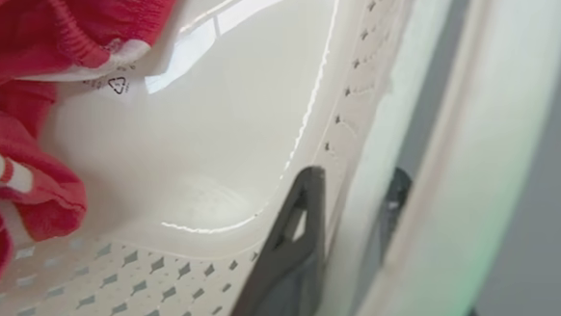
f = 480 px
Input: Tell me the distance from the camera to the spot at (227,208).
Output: 0.255 m
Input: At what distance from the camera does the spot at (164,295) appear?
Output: 0.220 m
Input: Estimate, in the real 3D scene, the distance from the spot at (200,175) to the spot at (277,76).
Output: 0.066 m
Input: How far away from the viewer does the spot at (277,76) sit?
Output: 0.255 m
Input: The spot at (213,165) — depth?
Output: 0.256 m
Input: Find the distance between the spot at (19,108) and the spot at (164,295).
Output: 0.110 m
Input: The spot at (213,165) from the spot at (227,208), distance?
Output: 0.024 m
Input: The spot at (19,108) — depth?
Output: 0.236 m
